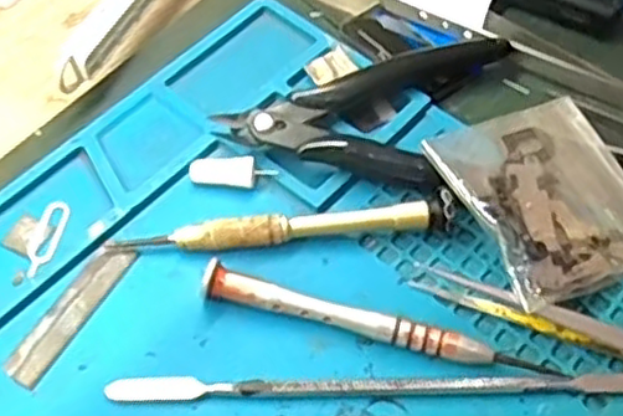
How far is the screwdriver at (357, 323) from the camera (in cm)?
26.4
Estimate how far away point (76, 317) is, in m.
0.271
